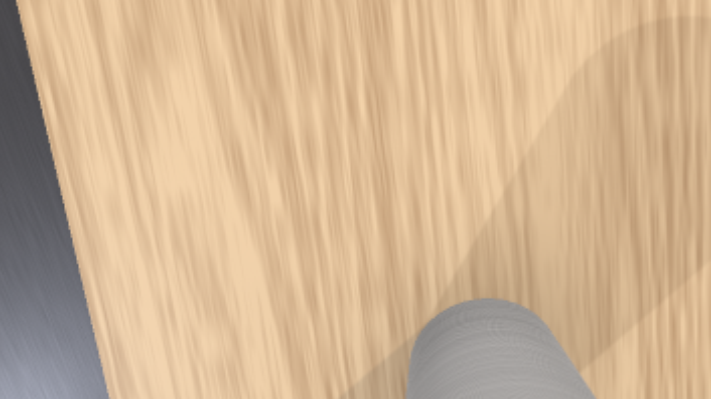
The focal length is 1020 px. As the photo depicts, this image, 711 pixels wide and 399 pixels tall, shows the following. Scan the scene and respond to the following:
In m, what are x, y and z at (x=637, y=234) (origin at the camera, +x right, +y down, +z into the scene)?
(0.098, 0.012, 0.359)

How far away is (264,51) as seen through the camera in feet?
1.097

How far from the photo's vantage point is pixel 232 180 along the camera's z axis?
0.351m

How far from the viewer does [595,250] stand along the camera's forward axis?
1.184 feet

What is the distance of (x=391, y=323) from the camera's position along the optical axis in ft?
1.217

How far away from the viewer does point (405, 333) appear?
0.372 m

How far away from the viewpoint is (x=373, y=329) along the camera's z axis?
372 mm

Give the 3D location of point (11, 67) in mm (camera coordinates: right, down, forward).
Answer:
(-116, -44, 338)

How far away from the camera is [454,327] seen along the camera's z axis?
0.349m

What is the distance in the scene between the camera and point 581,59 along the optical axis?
336 millimetres

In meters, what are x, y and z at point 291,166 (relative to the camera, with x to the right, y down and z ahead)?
(-0.022, -0.011, 0.349)

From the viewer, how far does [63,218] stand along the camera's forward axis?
14.07 inches
